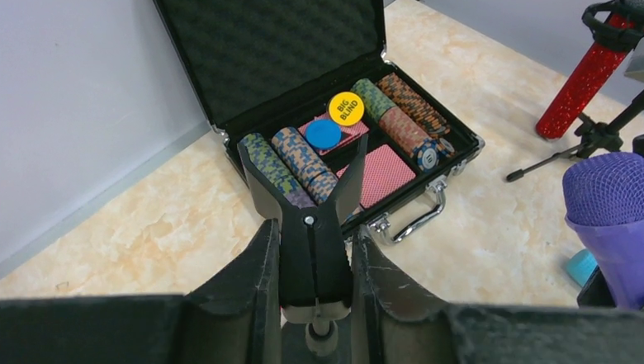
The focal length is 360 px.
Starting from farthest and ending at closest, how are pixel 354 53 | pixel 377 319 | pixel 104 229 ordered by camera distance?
pixel 354 53, pixel 104 229, pixel 377 319

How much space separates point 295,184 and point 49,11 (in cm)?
29.6

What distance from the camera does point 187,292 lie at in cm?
40.9

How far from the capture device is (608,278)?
0.702 feet

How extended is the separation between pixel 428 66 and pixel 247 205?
0.40m

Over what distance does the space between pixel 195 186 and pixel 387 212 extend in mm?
259

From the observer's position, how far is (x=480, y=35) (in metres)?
0.67

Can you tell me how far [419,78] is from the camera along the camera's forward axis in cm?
60.4

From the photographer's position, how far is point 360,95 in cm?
52.5

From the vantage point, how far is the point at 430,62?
62.6cm

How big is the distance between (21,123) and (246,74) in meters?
0.25

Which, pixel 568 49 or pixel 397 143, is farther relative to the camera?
pixel 568 49

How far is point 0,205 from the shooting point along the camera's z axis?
1.296ft

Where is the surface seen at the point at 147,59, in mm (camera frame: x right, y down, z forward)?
(-213, -150, 430)

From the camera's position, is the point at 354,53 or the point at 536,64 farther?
the point at 536,64

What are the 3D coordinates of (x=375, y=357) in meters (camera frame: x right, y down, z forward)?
(0.010, 0.034, 0.067)

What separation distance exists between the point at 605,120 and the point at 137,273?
71.5cm

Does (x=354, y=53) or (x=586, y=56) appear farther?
(x=354, y=53)

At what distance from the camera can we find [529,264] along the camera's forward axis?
43.8cm

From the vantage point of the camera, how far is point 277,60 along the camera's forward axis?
48.6 cm

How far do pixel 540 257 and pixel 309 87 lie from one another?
382 mm

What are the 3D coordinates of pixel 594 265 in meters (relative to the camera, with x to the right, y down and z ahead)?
(0.305, 0.094, 0.399)

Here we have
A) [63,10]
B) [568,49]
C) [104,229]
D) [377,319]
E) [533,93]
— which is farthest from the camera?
[568,49]
